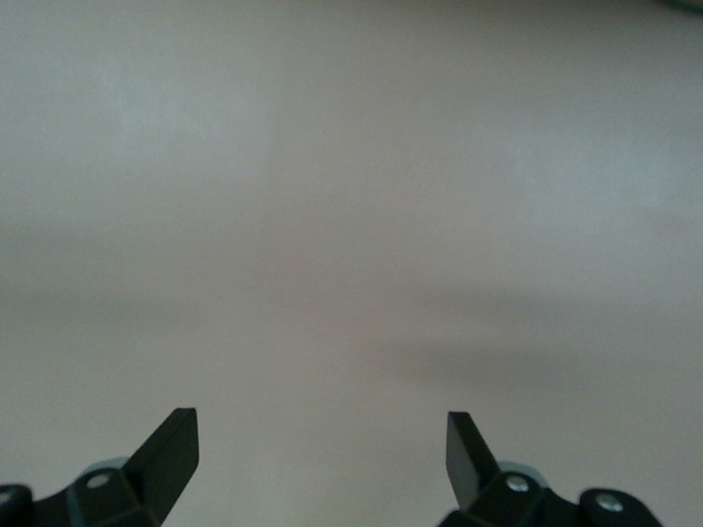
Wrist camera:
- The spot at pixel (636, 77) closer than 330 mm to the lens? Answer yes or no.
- No
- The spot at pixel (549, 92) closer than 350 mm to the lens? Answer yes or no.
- No
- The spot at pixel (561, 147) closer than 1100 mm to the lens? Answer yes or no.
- Yes
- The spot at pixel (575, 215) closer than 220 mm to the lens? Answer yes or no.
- No
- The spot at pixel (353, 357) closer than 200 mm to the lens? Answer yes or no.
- No
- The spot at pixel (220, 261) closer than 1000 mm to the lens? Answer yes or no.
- Yes
